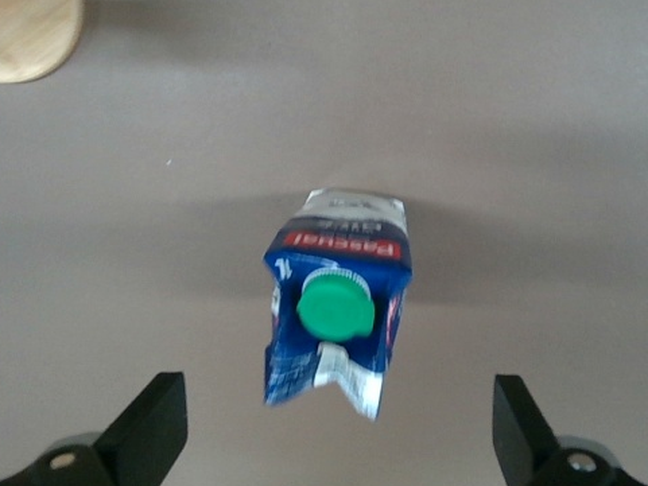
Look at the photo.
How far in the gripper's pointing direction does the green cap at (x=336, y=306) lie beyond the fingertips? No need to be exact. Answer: The green cap at (x=336, y=306): 6 cm.
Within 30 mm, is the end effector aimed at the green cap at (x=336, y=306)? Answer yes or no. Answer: yes
